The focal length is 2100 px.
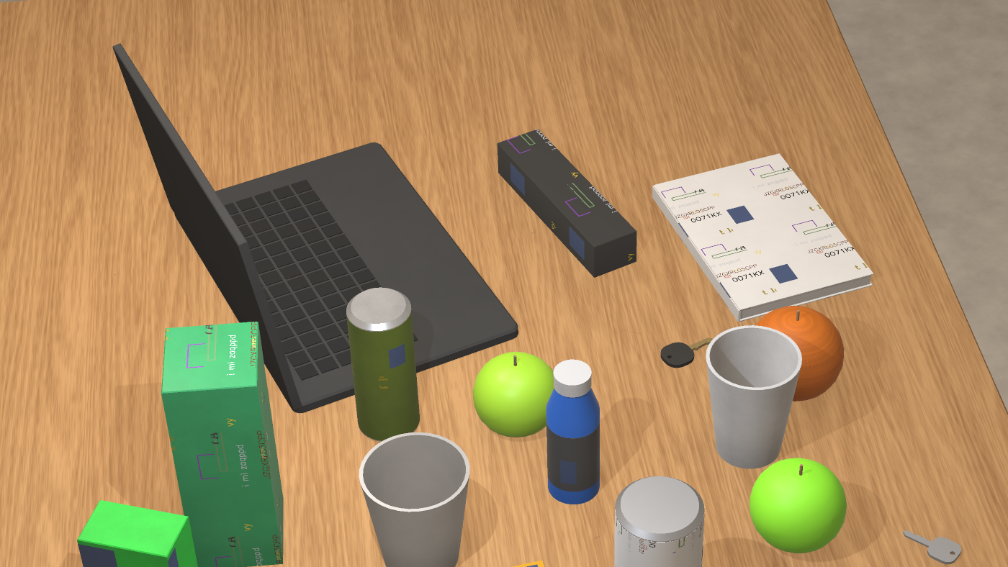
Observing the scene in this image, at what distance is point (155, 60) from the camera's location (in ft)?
7.29

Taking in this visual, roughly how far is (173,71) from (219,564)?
71.0 centimetres

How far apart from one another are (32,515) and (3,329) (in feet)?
0.79

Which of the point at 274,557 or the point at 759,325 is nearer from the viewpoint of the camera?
the point at 274,557

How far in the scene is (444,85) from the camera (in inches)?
85.52

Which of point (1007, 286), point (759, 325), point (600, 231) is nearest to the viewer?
point (759, 325)

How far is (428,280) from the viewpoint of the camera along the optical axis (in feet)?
6.29

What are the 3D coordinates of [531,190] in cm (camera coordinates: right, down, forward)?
(2.6, -8.9, 199.3)

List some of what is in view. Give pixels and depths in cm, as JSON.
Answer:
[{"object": "key", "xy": [938, 547], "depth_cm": 166.2}, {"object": "laptop", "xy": [322, 256], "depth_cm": 194.6}]

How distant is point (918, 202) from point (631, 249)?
159.9 cm

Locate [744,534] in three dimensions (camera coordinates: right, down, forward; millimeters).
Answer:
(193, 202, 1683)

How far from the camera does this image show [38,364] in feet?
6.11

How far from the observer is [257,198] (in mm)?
2015

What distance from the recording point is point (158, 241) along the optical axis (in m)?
1.99

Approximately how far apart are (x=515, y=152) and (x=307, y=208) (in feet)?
0.68

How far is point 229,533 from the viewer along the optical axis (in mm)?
1646

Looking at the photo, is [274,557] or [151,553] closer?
[151,553]

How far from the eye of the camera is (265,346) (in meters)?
1.79
